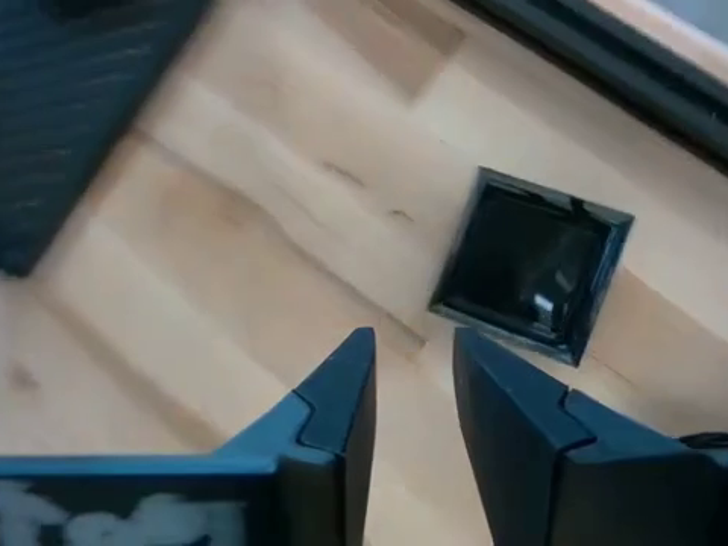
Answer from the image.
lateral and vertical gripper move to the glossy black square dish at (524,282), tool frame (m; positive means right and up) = (0.05, -0.02)
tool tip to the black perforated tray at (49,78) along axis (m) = 0.18
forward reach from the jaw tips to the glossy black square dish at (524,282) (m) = 0.09
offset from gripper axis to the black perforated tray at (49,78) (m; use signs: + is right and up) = (-0.19, 0.06)
